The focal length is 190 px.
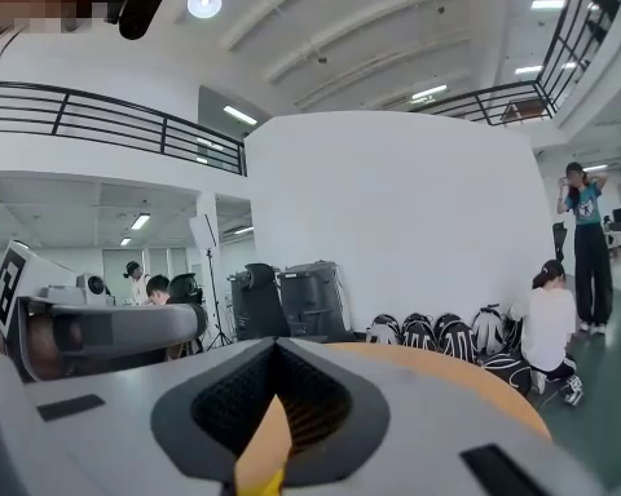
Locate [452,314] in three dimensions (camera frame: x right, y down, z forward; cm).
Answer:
(153.0, 69.4, 187.1)

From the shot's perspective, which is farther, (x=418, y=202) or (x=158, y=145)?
(x=158, y=145)

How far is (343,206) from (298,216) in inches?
30.12

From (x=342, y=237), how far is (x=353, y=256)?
0.301 m

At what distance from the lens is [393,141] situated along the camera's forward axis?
228.3 centimetres

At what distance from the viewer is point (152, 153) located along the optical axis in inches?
91.74

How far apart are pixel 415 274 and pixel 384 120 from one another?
198.8 cm

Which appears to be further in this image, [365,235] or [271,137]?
[271,137]

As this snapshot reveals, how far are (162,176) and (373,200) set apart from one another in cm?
320.0

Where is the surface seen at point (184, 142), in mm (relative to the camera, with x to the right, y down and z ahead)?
(-2453, -2158, 3124)

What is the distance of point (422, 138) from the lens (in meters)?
2.107

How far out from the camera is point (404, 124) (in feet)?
7.250

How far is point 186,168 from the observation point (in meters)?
2.895

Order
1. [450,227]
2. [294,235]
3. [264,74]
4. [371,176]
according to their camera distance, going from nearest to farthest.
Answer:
[450,227] → [371,176] → [294,235] → [264,74]

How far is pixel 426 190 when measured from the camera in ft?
6.929

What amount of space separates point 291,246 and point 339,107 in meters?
8.046

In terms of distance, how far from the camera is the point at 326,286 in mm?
2107

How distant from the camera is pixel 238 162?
4291 millimetres

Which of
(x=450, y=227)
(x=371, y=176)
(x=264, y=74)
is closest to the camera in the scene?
(x=450, y=227)

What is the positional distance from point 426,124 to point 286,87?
22.574ft

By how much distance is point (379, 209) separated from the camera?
2379 mm

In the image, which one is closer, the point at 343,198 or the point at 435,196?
the point at 435,196

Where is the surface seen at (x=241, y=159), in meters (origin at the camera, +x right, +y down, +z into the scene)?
(-1.636, -2.191, 4.331)
